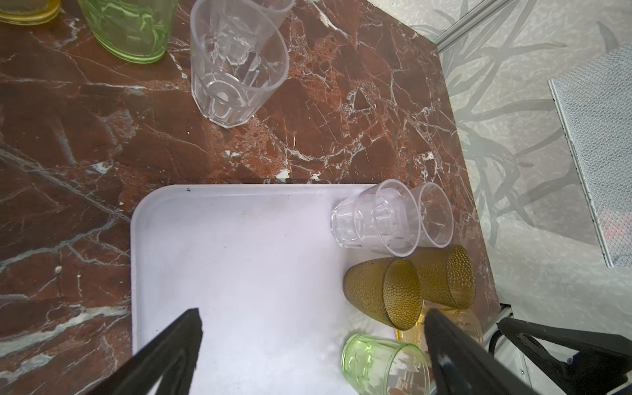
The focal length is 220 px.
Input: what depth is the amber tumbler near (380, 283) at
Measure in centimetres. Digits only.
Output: 24.1
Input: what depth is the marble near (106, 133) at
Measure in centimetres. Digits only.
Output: 19.8
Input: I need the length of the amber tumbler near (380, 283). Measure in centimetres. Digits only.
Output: 9.1
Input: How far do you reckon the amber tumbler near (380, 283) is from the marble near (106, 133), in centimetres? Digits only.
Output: 29.7
